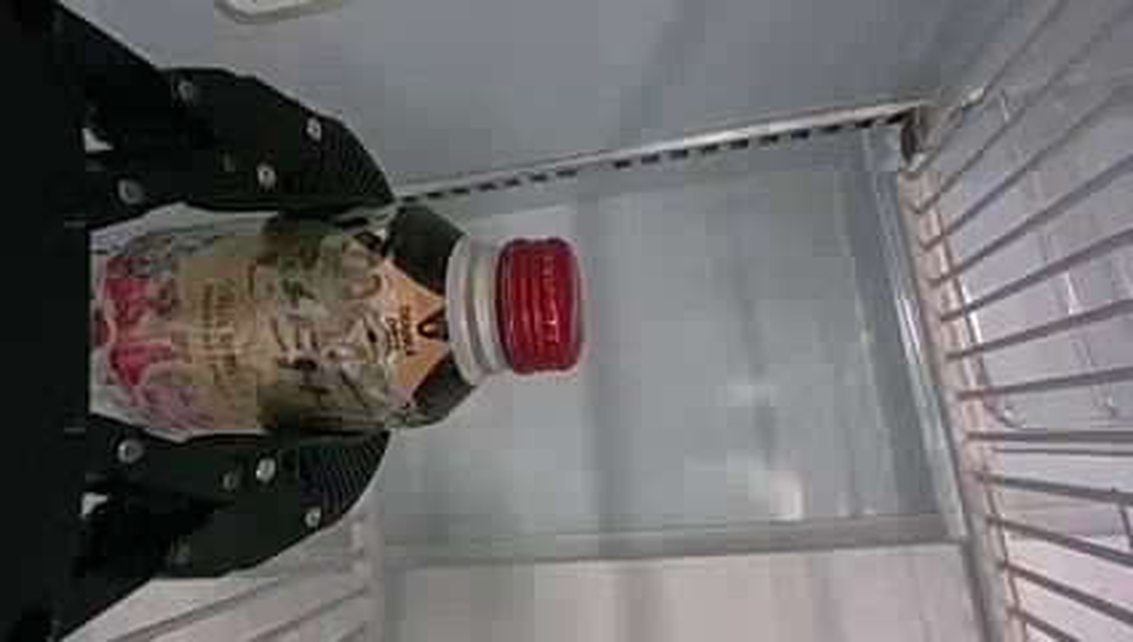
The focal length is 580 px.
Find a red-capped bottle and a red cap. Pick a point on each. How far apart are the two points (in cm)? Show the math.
Red-capped bottle: at (284, 325), depth ≈ 14.7 cm
Red cap: at (541, 300), depth ≈ 13.9 cm
Gap in the image plane ≈ 6.6 cm
Depth gap = 14.7 - 13.9 = 0.8 cm
Total distance = √(gap in the image plane² + depth gap²) = √(6.6² + 0.8²) = 6.6 cm
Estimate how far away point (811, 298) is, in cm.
29.1
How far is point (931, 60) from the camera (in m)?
0.226
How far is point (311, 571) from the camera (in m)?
0.251
